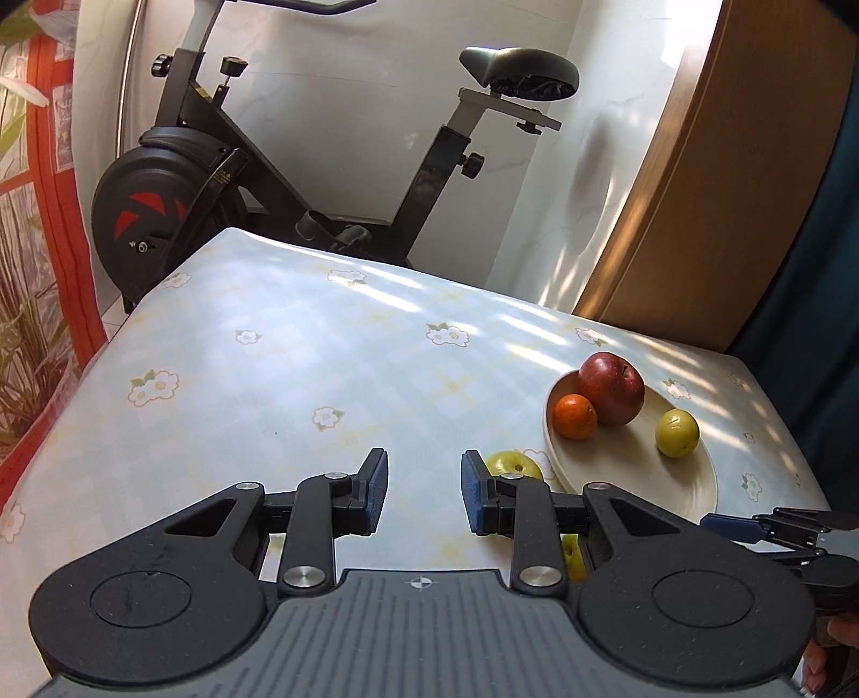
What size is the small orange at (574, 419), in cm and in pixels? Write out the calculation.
Physical size: about 3.8 cm
Opposite edges: (574, 394), (574, 440)
Size in the image = 440 - 394 = 46 px
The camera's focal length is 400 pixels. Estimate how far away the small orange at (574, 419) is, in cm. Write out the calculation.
Distance from the camera = focal length * physical size / size in the image = 400 * 3.8 / 46 = 33.0 cm
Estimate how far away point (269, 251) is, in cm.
45.4
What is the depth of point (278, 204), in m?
0.744
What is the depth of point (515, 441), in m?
0.319
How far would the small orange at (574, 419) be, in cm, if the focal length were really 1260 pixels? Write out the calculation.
Distance from the camera = focal length * physical size / size in the image = 1260 * 3.8 / 46 = 104.1 cm
